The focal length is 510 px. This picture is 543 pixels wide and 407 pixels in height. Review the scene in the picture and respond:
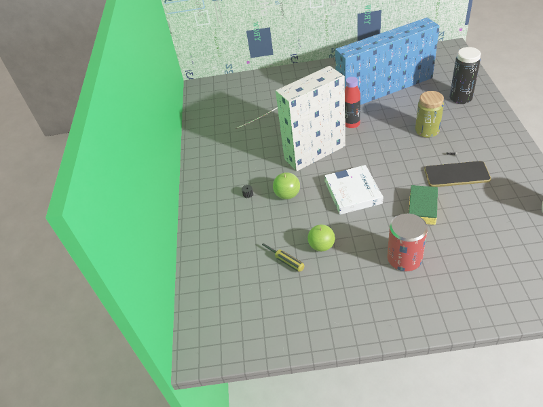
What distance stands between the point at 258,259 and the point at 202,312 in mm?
173

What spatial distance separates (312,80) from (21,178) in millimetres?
1851

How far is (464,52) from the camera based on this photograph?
53.37 inches

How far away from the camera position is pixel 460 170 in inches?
49.60

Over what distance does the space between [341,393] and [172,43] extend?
1.204 metres

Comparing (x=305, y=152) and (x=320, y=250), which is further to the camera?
(x=305, y=152)

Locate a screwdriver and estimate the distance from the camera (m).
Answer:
(287,259), 1.122 m

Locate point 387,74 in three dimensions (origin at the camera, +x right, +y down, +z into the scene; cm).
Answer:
(32.8, -36.5, 145.8)

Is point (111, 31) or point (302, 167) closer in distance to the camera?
point (111, 31)

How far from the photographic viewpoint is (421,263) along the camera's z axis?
110.0 centimetres

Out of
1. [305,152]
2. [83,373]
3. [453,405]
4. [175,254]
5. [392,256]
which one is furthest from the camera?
[83,373]

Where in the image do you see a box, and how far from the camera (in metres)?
(353, 189), 1.235 metres

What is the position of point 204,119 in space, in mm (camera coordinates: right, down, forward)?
(-199, -250, 1532)

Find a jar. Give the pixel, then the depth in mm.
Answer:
(465, 75), 1371 mm

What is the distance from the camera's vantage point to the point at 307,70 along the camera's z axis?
164.4cm

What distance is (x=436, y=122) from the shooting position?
1324 mm

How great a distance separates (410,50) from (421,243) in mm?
655

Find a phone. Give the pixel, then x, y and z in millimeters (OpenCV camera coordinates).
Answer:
(457, 173), at (452, -72, 1253)

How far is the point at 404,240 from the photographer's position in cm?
101.5

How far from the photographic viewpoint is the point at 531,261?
3.517 feet

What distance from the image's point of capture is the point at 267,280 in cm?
111.6
